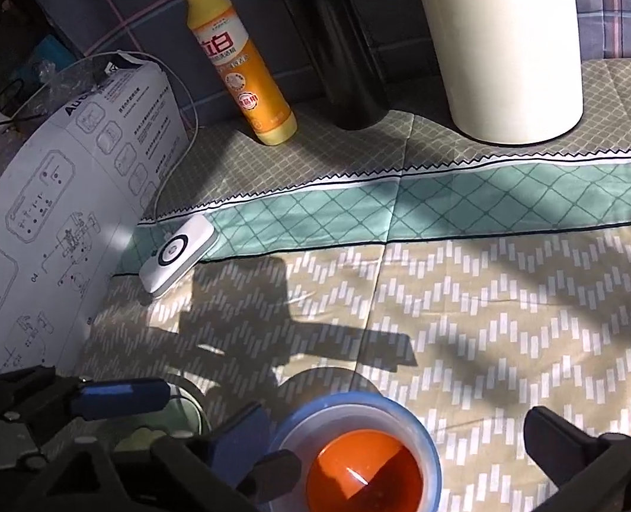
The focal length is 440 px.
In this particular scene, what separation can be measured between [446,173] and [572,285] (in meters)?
0.169

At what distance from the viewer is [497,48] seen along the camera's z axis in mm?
328

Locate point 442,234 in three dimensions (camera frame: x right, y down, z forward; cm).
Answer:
(10.3, -1.9, 35.2)

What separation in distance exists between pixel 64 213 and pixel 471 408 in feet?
1.568

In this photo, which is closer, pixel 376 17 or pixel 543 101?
pixel 543 101

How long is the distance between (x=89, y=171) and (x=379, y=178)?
0.357 metres

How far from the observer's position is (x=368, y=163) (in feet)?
1.466

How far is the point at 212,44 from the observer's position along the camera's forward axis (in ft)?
1.492

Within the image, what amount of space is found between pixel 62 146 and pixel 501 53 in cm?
48.4

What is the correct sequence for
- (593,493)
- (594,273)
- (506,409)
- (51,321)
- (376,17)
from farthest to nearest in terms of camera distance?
(376,17) > (51,321) > (594,273) > (506,409) > (593,493)

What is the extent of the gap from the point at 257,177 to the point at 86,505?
1.577 feet

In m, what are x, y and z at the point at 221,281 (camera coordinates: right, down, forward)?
(-0.093, 0.024, 0.429)

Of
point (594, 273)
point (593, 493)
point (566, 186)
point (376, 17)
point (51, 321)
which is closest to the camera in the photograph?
point (593, 493)

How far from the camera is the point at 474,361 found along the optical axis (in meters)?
0.268

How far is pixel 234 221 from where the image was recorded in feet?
1.574

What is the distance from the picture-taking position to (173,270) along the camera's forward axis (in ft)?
1.489

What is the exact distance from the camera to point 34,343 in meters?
0.423

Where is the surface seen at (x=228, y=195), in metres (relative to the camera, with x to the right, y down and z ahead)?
(-0.107, -0.074, 0.527)

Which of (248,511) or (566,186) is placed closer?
(248,511)

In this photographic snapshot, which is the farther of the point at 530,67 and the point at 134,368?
the point at 134,368

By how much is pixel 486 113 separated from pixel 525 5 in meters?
0.119

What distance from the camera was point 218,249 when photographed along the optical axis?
46.6 cm

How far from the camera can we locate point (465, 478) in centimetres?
22.1
